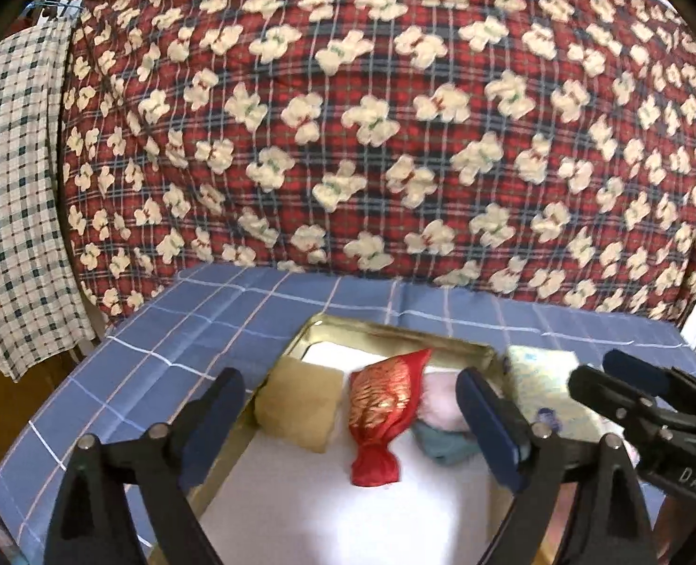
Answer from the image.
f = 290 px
From the lens, the spot at (333, 476) is about 18 cm away.
Between the spot at (171, 181) and the tin at (394, 333), the nearer to the camera turns out to be the tin at (394, 333).
As the crow flies, the tin at (394, 333) to the spot at (199, 184) is 41 cm.
For the spot at (298, 385) versus the spot at (184, 72), closer to the camera is the spot at (298, 385).
